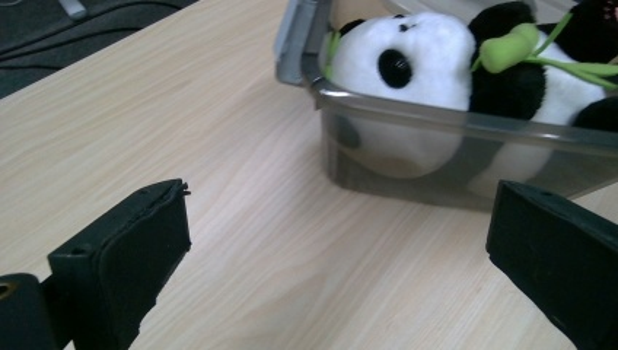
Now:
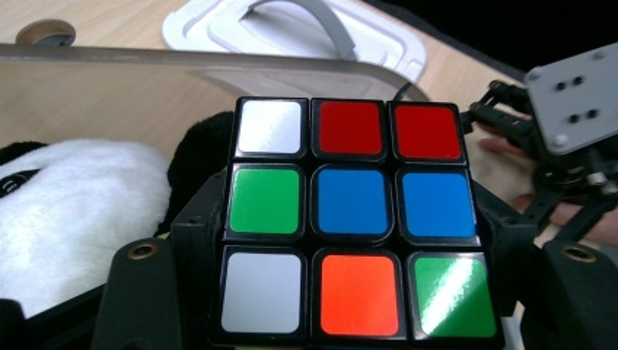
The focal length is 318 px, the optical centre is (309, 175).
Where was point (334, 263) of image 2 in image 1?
out of view
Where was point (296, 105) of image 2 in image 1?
out of view
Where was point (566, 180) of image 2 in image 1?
out of view
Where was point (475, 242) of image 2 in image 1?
out of view
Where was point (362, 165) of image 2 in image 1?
out of view
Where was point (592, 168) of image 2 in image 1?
out of view
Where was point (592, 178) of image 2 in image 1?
out of view
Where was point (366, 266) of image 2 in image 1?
out of view
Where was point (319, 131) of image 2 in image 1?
out of view
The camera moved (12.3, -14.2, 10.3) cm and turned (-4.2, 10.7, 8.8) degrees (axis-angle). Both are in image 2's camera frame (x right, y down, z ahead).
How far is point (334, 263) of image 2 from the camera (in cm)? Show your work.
In image 1: out of view, so can't triangulate
Depth by eye ≈ 7.2 cm
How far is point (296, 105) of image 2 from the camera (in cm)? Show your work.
In image 1: out of view, so can't triangulate
Depth by eye ≈ 9.0 cm
